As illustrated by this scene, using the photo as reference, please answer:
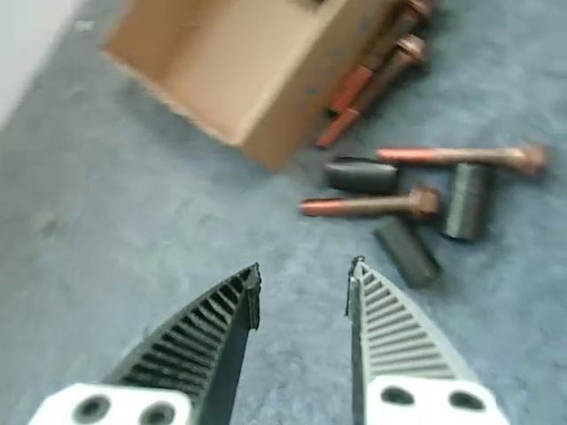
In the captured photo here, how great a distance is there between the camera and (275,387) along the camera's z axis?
21.9cm

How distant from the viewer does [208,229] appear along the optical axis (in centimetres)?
26.2

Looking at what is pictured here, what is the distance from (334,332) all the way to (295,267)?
1.62 inches

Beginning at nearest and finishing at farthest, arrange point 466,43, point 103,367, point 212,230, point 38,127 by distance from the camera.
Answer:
point 466,43
point 212,230
point 103,367
point 38,127

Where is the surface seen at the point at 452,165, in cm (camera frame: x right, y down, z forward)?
(8.2, -2.3, 19.5)

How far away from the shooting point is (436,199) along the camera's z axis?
0.191 m

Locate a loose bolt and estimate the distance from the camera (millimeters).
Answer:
(368, 205), 204 millimeters

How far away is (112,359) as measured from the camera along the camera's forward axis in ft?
0.918

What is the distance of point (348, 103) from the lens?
0.227 metres

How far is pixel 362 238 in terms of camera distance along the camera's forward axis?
212 mm

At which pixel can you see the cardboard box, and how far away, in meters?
(266,125), 0.207 meters

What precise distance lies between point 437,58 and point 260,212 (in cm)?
13.1

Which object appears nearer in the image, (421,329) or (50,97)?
(421,329)

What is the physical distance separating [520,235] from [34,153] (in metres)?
0.400

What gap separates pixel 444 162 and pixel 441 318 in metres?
0.074

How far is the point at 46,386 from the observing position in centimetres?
30.7

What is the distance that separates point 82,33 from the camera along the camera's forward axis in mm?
385

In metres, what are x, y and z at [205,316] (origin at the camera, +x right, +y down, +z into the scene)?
(-0.020, 0.027, 0.104)

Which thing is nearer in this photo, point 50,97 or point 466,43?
point 466,43
